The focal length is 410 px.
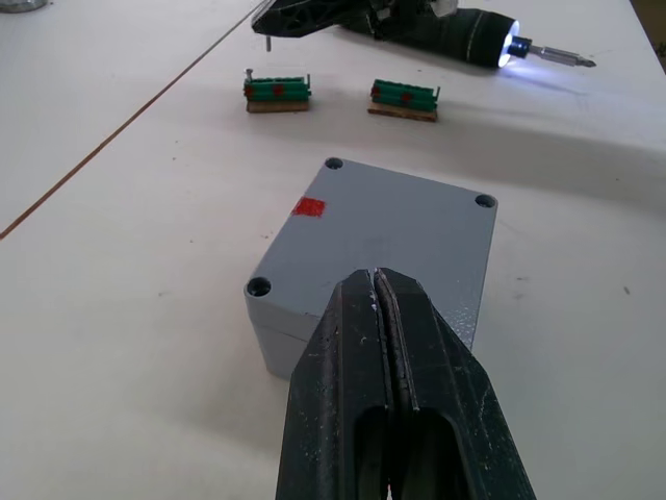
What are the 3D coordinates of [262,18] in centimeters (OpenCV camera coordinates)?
(-4.5, -15.2, 26.7)

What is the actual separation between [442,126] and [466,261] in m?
0.18

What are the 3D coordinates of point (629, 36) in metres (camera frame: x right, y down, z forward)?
(0.299, -0.214, 0.407)

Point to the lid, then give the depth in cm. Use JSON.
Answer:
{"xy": [385, 224], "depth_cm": 15.0}

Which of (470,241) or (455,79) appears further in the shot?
(455,79)

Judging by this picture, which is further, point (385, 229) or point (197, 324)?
point (197, 324)

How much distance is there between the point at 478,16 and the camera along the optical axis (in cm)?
33.4

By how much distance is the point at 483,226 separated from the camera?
149 mm

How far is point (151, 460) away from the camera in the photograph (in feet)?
0.48

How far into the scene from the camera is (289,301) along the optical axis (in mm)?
129

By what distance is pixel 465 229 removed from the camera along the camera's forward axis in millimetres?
148

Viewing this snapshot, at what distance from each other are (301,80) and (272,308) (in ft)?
0.70

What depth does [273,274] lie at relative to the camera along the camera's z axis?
0.13m

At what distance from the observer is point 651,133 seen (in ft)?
0.97

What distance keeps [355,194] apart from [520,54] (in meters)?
0.27

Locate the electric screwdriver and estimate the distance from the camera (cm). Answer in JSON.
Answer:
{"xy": [458, 31], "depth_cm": 33.9}

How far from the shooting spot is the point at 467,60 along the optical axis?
1.155 ft

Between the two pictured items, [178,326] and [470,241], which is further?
[178,326]
